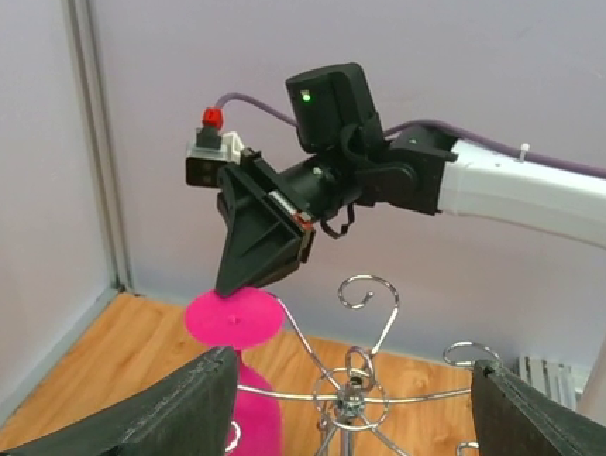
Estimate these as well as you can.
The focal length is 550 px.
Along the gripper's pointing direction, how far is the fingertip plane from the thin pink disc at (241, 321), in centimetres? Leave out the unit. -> 18
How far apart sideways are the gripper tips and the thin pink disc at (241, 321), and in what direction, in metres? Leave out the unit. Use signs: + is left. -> 0.09
